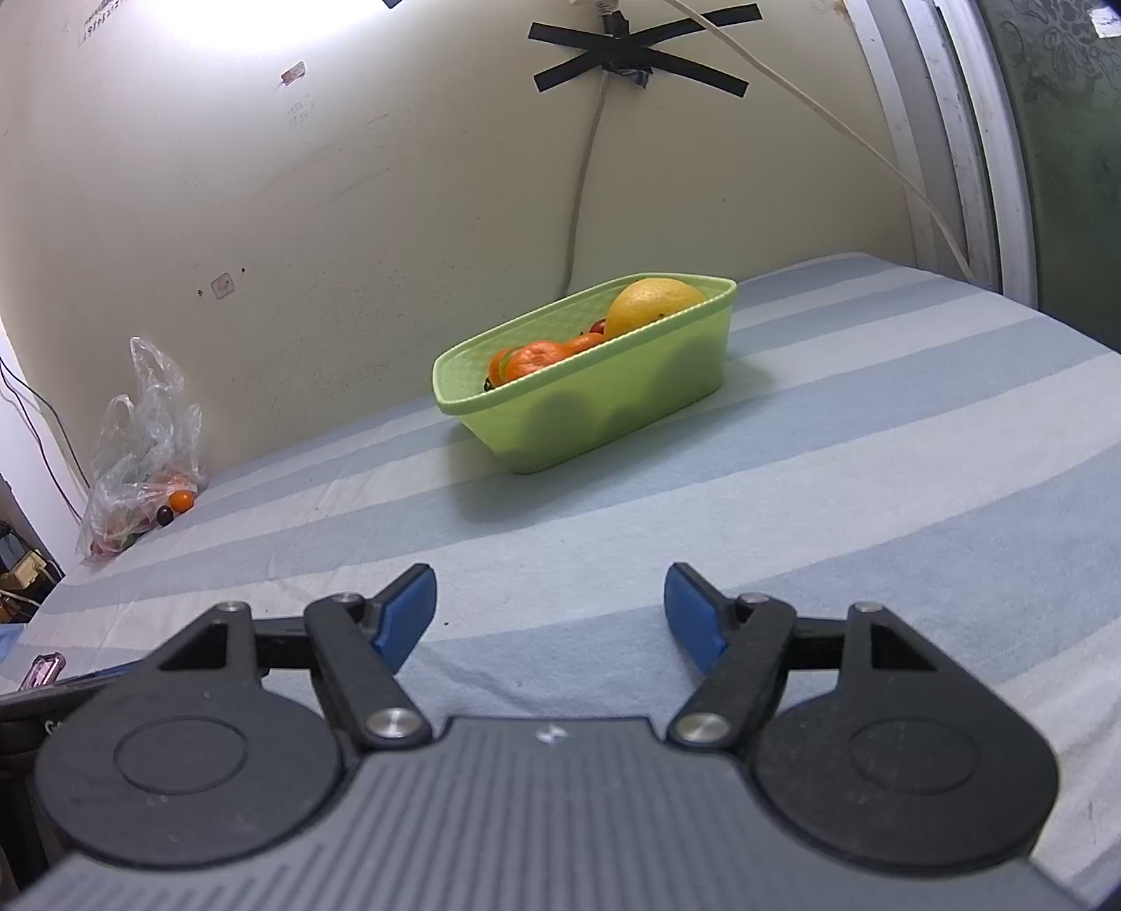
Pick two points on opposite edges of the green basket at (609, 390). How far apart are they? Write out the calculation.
Physical span ≈ 14.7 cm
Edges: (462, 422), (730, 307)
Span in pixels = √((730 − 462)² + (422 − 307)²) = 292 px
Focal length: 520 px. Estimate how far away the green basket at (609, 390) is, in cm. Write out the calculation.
Distance from the camera = focal length × physical span / span in pixels = 520 × 14.7 / 292 = 26.2 cm
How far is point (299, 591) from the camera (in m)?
0.253
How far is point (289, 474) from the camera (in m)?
0.467
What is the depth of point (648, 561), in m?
0.178
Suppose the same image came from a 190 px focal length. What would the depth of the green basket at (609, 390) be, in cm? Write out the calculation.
Distance from the camera = focal length × physical span / span in pixels = 190 × 14.7 / 292 = 9.6 cm
